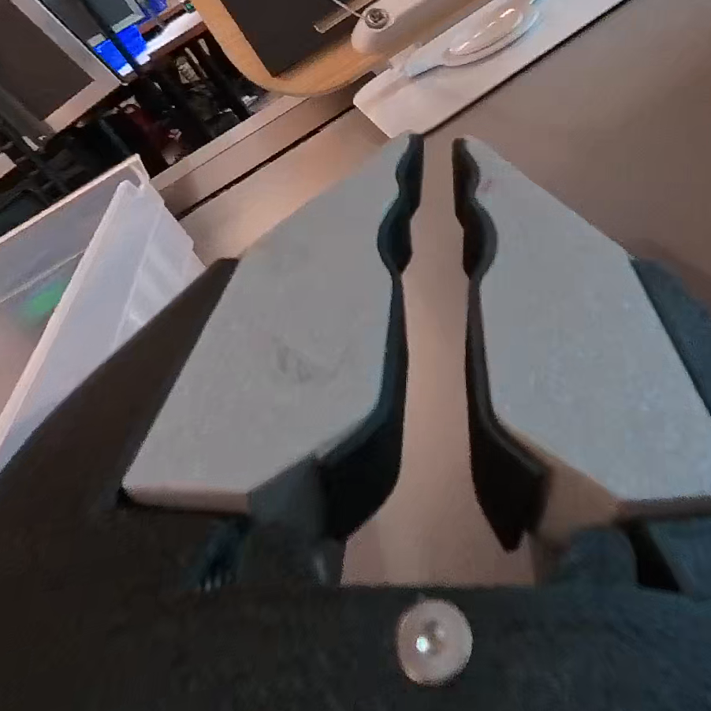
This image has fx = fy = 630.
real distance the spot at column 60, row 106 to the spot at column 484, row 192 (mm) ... 807
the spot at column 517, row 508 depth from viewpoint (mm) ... 78
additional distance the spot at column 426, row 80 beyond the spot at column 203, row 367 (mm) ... 374
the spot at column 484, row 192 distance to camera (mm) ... 105
